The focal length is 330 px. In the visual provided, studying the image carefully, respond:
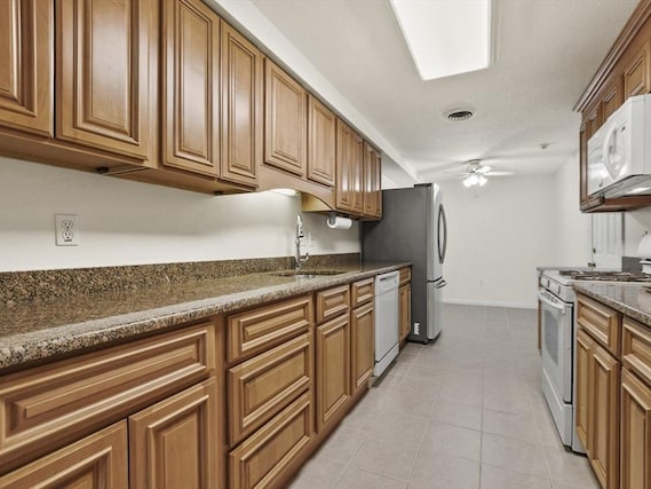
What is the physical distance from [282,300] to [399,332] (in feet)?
6.66

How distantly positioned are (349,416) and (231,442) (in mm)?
1128

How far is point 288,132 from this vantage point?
6.70 ft

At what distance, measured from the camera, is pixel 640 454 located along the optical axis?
1010 millimetres

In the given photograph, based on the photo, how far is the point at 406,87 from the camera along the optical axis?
8.20 feet

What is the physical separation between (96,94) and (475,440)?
236 cm

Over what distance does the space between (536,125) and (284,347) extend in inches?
129

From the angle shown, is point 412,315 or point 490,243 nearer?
point 412,315

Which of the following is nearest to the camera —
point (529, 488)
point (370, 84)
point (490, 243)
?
point (529, 488)

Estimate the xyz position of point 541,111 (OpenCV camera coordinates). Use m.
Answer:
(1.94, -1.19, 2.87)

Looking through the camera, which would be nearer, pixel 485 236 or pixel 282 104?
pixel 282 104

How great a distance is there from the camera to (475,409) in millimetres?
2168

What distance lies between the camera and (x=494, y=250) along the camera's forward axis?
18.8ft

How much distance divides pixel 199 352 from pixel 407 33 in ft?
6.38

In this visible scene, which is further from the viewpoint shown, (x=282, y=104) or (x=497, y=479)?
(x=282, y=104)

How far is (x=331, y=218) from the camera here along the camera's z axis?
2922mm

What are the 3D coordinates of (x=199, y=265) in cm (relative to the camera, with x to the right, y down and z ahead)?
(-67, 11, 181)

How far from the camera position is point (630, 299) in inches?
46.8

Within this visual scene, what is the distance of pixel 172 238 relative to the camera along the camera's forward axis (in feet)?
5.52

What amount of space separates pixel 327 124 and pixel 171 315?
6.55 ft

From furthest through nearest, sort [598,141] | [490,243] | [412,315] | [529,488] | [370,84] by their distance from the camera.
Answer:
[490,243], [412,315], [370,84], [598,141], [529,488]

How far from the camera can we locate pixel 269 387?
4.54 ft

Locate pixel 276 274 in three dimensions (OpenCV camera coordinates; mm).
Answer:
(-324, 198, 2218)
